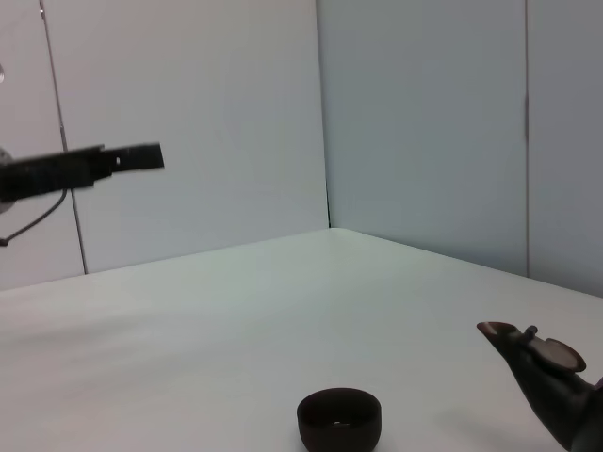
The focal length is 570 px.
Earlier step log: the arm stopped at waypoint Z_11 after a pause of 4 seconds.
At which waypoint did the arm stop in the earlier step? The arm stopped at waypoint Z_11.
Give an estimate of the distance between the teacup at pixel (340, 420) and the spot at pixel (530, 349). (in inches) 5.5 in
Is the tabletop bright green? No, the tabletop is white.
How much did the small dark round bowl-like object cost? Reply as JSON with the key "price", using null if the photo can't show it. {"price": null}
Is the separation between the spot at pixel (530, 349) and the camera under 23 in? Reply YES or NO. YES
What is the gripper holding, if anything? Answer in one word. Nothing
